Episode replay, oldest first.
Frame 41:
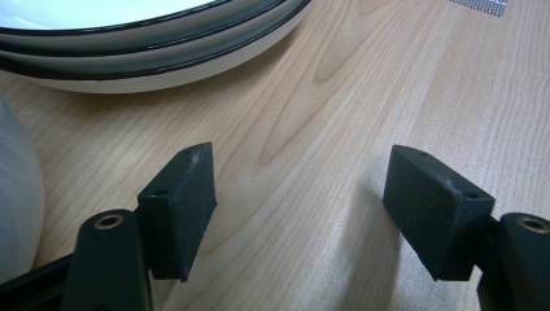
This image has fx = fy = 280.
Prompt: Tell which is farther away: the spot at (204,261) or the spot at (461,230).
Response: the spot at (204,261)

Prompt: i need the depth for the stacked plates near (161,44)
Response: 8.7 cm

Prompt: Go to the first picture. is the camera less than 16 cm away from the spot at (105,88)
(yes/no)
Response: yes

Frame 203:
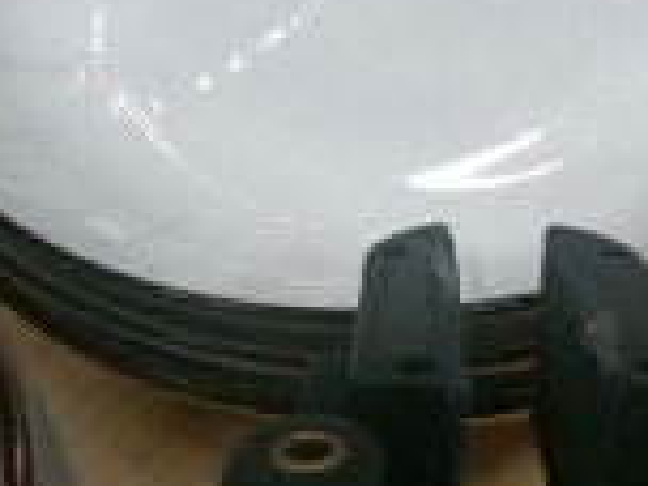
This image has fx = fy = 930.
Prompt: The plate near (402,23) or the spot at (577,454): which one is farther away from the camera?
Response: the plate near (402,23)

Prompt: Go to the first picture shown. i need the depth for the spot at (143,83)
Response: 9.7 cm

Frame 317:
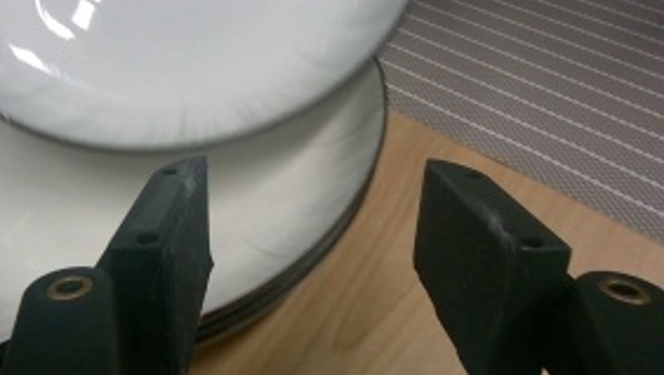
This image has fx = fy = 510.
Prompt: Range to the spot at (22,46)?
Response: 17.5 cm

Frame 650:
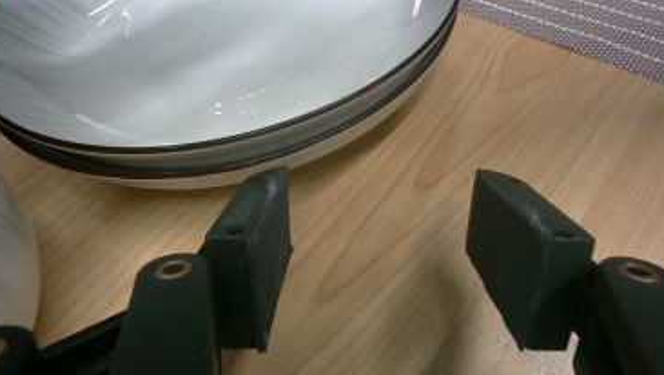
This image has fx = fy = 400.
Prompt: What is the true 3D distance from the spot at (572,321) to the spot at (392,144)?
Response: 8.7 cm

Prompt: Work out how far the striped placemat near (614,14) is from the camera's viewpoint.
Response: 17.4 cm

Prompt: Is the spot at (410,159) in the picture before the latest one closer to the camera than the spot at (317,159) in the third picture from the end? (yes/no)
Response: no

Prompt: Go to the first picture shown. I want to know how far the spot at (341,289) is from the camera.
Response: 9.1 cm

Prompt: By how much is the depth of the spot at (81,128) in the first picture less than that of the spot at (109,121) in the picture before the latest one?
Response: 5.5 cm

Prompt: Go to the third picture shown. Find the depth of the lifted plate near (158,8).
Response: 18.7 cm

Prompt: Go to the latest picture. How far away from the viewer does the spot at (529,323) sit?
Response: 7.3 cm

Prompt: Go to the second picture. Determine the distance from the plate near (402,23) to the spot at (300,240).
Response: 6.0 cm

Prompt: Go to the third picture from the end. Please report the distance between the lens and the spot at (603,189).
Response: 16.4 cm

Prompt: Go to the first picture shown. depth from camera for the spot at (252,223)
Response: 10.1 cm

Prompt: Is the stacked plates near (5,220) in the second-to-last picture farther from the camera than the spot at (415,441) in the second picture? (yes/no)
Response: yes

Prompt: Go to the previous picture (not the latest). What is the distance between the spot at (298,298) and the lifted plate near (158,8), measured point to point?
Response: 11.9 cm

